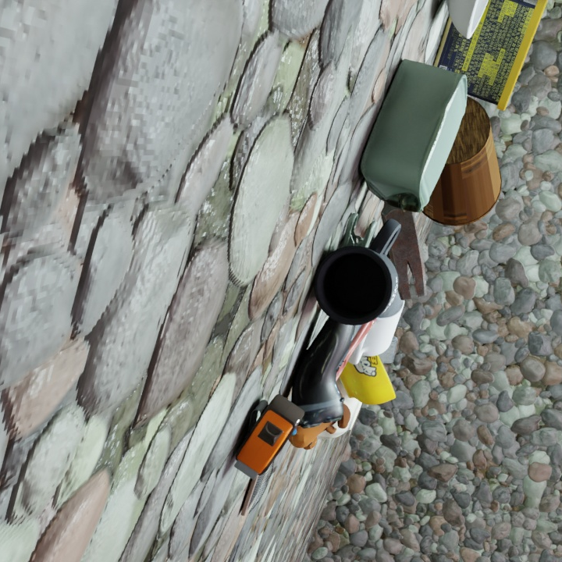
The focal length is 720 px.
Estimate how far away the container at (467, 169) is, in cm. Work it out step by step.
Endpoints: (480, 104), (435, 222)
True span ≈ 17.2 cm
Span in pixels = sqrt((480 - 435)^2 + (222 - 104)^2) = 126 px
Depth = focal length * true span / span in pixels = 720 * 17.2 / 126 = 98.3 cm
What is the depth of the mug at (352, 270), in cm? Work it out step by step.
Endpoints: (384, 223), (383, 313)
True span ≈ 8.5 cm
Span in pixels = sqrt((384 - 383)^2 + (313 - 223)^2) = 90 px
Depth = focal length * true span / span in pixels = 720 * 8.5 / 90 = 68.0 cm
